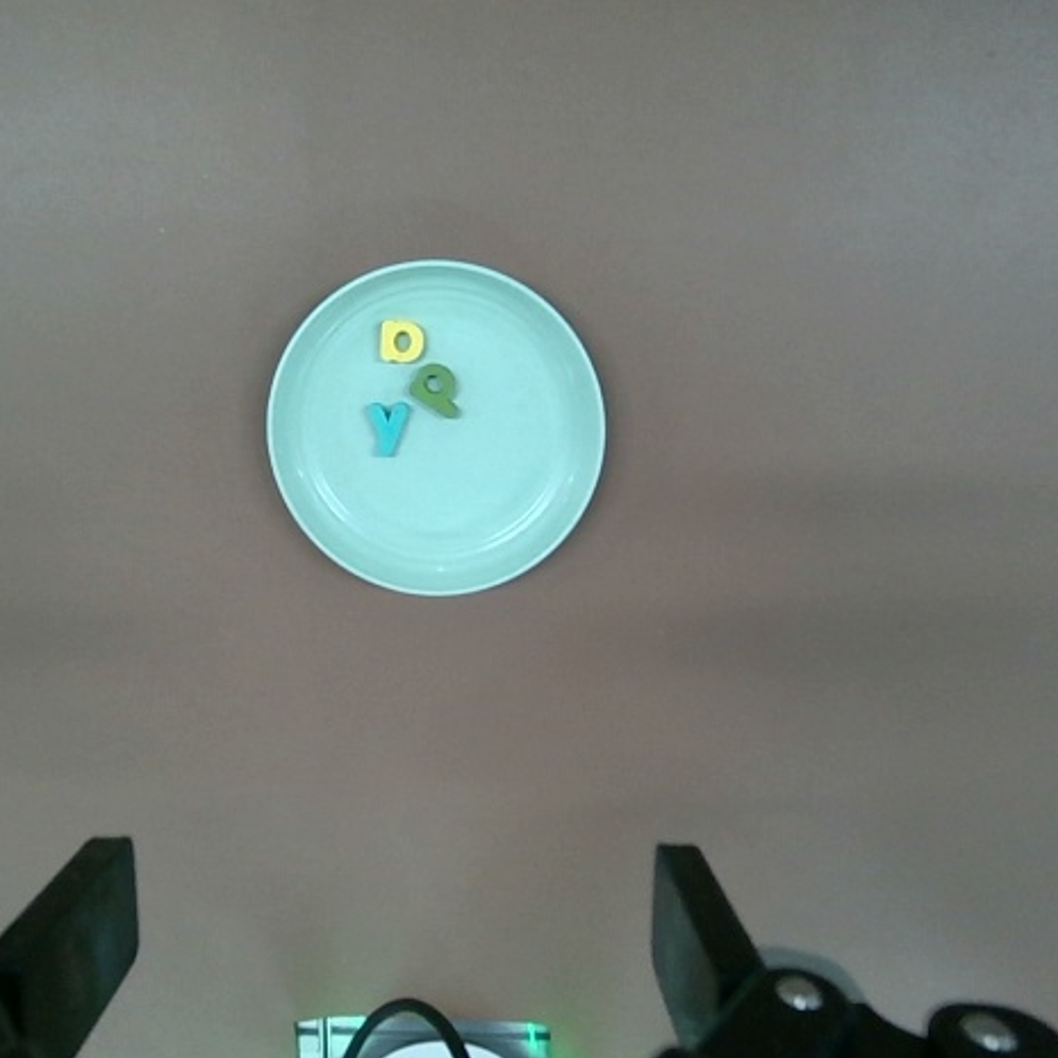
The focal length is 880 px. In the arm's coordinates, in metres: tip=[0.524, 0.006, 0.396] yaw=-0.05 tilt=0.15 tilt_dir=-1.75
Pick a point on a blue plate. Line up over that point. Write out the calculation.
Blue plate: at (426, 503)
Spot straight below the gripper: (448, 469)
Gap right in the image ≈ -0.015 m
Gap up in the image ≈ -0.022 m
Image right, in the arm's axes = (cos(yaw), sin(yaw)) = (cos(-0.05), sin(-0.05)) = (0.999, -0.050)
Image up, in the arm's axes = (-sin(yaw), cos(yaw)) = (0.050, 0.999)
Move = gap right × image right + gap up × image up = -0.015 × (0.999, -0.050) + (-0.022) × (0.050, 0.999) = (-0.016, -0.021) m
Goal = tip + move = (0.524, 0.006) + (-0.016, -0.021) = (0.508, -0.015) m
Length of the move = √((-0.016)² + (-0.021)²) = 0.026 m
Lined up already (within 0.02 m)? 0.026 ≥ 0.02, so no
